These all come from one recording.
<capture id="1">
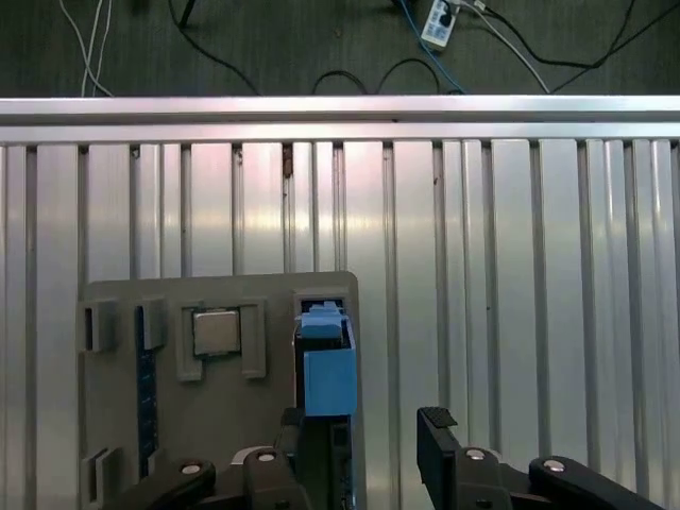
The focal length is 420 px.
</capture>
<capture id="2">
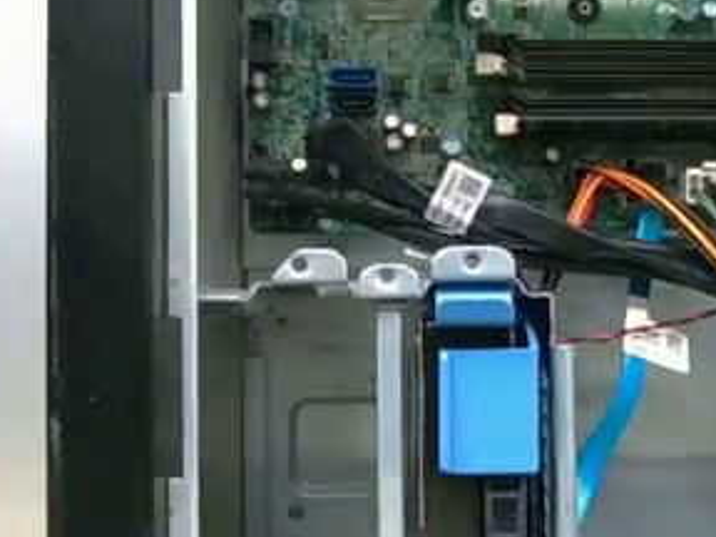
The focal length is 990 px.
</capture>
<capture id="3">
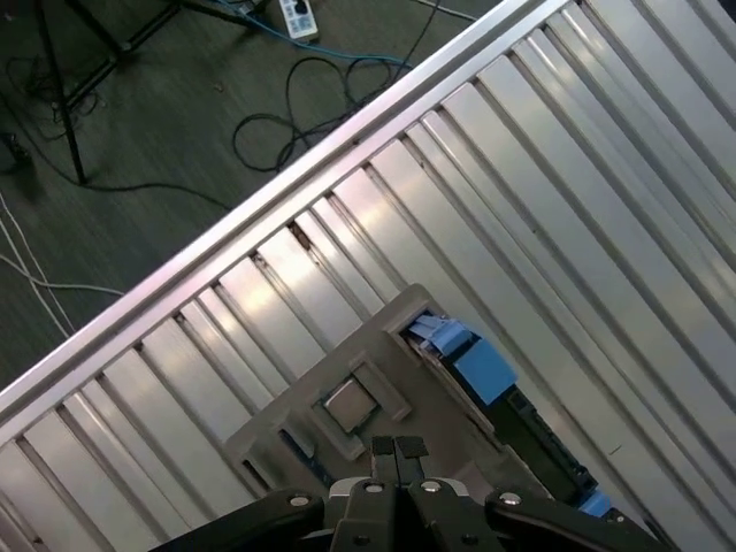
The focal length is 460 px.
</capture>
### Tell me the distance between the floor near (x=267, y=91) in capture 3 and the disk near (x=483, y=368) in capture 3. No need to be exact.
approx. 1199 mm

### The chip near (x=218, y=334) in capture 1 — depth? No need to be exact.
approx. 309 mm

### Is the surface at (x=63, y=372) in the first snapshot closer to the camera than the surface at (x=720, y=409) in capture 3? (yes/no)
yes

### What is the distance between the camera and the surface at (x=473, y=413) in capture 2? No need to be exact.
approx. 207 mm

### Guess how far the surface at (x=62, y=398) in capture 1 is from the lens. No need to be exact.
approx. 320 mm

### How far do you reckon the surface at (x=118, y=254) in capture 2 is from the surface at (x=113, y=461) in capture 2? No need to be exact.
approx. 39 mm

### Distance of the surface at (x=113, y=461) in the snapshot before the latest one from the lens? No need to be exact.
approx. 197 mm

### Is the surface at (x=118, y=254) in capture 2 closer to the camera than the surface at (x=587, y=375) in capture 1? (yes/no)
yes

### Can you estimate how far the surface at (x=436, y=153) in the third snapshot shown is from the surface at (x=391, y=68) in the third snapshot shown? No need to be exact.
approx. 989 mm

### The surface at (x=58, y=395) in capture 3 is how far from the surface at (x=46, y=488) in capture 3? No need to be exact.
approx. 75 mm

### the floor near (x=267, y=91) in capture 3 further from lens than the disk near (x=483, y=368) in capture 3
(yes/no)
yes

